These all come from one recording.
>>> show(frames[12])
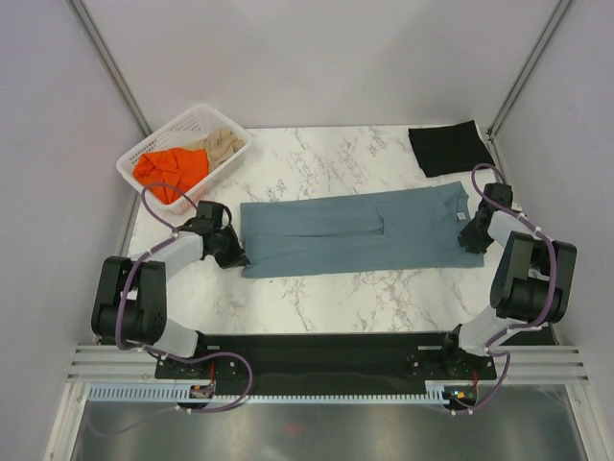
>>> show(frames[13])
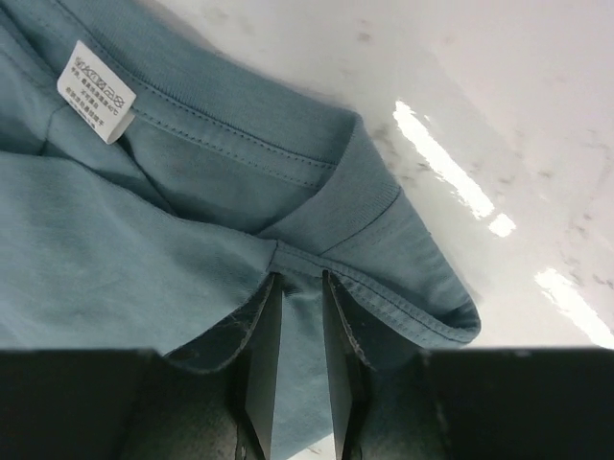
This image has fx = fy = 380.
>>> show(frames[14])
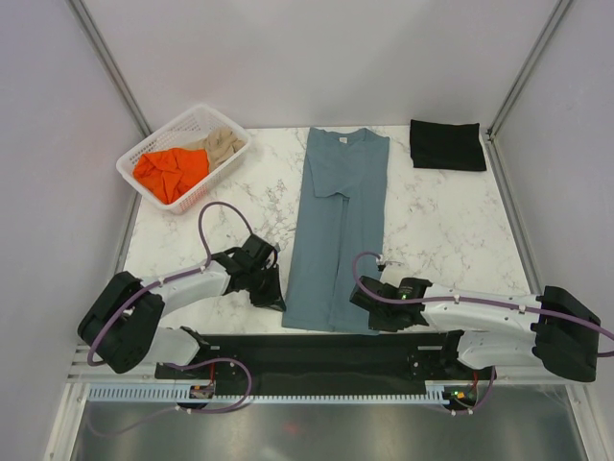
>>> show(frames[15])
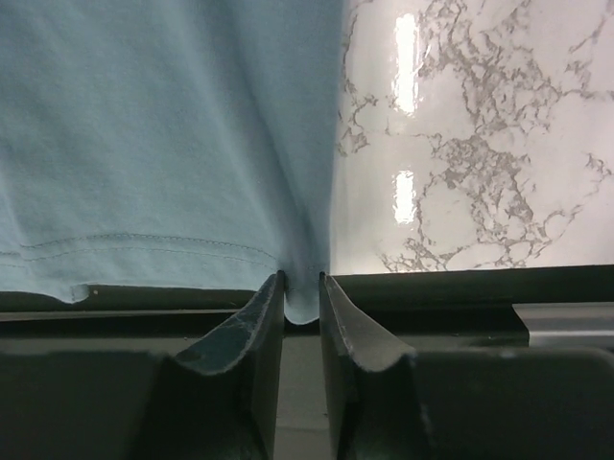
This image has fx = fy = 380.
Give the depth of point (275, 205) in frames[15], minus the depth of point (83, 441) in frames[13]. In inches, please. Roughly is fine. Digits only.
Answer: 5
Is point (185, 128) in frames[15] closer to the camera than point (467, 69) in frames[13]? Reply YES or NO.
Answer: NO
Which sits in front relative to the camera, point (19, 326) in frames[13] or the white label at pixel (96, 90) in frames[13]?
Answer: white label at pixel (96, 90) in frames[13]
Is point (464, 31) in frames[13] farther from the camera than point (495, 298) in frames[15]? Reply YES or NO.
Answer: NO
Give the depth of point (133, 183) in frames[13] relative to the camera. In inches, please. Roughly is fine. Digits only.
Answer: 5
